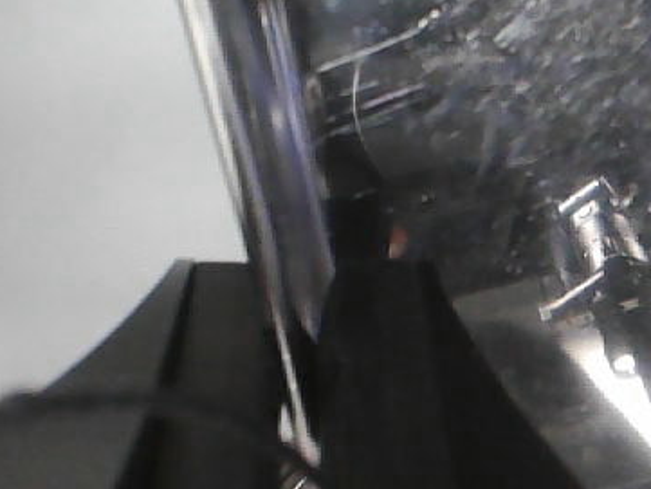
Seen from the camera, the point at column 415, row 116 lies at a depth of 15.4 cm.
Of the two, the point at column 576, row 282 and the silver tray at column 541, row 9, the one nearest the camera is the silver tray at column 541, row 9.
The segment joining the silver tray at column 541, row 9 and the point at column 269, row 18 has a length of 4.7 cm.
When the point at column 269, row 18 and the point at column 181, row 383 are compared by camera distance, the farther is the point at column 269, row 18.
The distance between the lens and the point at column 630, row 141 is 16.5 cm.
